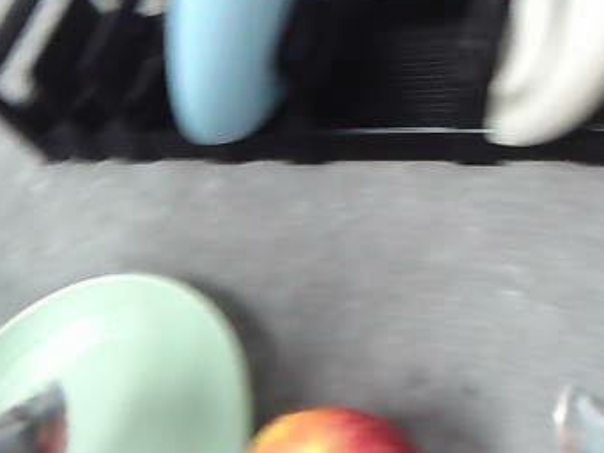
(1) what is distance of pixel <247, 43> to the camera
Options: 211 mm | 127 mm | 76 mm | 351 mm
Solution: 351 mm
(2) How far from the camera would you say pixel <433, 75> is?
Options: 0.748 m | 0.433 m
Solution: 0.433 m
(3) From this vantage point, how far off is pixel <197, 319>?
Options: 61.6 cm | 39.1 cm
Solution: 39.1 cm
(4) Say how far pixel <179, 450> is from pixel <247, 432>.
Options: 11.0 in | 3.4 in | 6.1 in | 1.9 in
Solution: 1.9 in
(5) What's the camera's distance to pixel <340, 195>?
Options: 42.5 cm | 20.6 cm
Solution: 42.5 cm
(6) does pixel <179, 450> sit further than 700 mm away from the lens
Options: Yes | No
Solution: No
